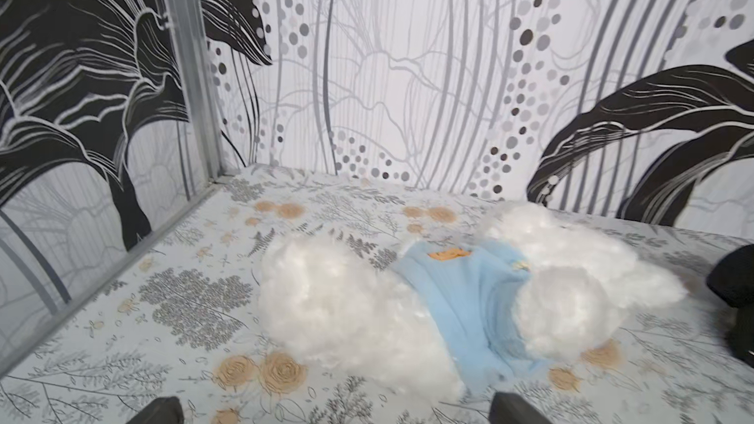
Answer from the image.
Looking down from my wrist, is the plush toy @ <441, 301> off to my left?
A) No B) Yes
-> A
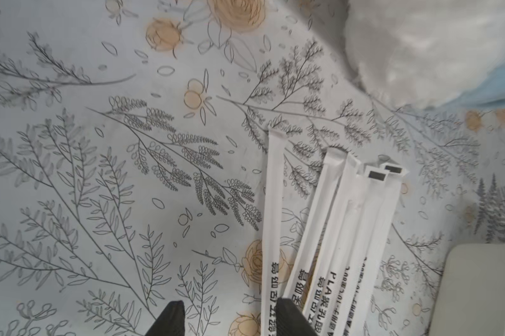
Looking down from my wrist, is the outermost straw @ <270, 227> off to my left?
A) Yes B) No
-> B
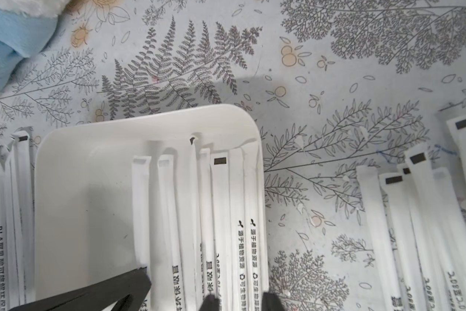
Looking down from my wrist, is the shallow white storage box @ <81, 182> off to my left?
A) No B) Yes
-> B
